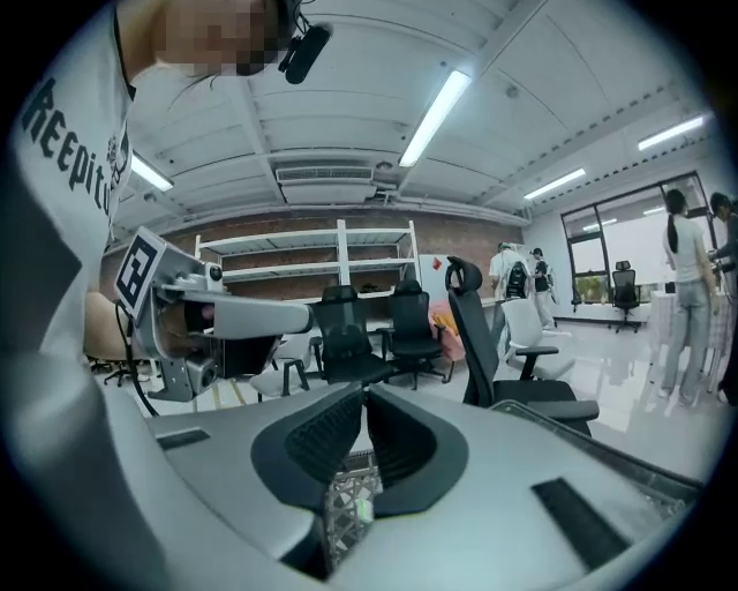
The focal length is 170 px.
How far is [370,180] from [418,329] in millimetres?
1947

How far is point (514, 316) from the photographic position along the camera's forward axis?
3.771 feet

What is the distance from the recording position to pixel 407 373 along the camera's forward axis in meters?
1.81

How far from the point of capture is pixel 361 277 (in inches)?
102.17

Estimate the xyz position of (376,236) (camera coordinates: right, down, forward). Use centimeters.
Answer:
(9.7, -80.4, 229.1)

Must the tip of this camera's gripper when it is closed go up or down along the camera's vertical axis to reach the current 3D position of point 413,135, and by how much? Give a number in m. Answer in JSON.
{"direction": "up", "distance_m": 1.522}

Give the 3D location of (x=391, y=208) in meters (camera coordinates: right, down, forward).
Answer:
(0.358, -1.406, 2.634)

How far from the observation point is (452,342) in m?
1.61

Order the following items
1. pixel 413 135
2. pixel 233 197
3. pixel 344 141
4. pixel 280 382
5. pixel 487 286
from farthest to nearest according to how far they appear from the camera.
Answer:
pixel 487 286
pixel 233 197
pixel 344 141
pixel 413 135
pixel 280 382

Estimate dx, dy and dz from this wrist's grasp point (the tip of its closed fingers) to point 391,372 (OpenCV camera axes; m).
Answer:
(0.164, 0.493, 1.064)

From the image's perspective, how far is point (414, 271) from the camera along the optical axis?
223.2 centimetres

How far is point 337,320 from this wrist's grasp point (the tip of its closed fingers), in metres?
1.47

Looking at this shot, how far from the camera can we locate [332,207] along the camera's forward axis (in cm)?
244.8

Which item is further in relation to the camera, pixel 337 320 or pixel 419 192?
pixel 419 192

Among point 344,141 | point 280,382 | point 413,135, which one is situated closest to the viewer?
point 280,382

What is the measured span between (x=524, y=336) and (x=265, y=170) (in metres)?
3.09

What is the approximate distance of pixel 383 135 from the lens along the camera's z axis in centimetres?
155.2

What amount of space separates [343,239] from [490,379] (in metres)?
1.90

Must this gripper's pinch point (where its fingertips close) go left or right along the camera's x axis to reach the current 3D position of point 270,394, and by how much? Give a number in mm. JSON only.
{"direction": "left", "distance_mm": 611}

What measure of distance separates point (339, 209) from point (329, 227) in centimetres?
36.1

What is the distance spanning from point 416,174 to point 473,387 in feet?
9.20

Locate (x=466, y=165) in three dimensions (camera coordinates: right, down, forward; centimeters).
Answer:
(143.5, -191.7, 202.8)

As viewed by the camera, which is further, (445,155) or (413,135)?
(445,155)

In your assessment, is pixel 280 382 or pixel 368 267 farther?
pixel 368 267

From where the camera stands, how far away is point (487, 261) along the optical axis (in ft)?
10.34

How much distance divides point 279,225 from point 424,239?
2.40 metres

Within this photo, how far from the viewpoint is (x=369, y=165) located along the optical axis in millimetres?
2049
